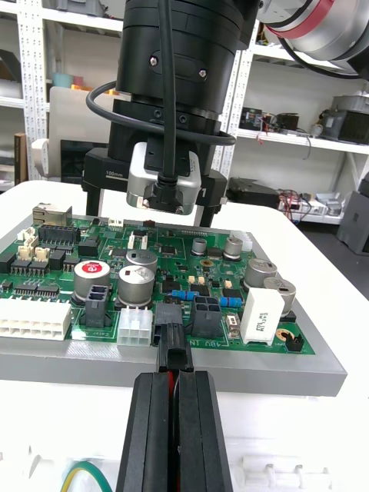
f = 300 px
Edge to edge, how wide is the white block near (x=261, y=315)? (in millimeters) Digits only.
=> 14
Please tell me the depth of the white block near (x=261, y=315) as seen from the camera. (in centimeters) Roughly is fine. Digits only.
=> 12
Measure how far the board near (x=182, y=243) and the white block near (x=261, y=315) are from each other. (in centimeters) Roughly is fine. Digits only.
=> 12
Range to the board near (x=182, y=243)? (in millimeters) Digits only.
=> 232
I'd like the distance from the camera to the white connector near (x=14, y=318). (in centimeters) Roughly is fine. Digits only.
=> 12
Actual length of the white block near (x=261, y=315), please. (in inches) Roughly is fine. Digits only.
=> 1
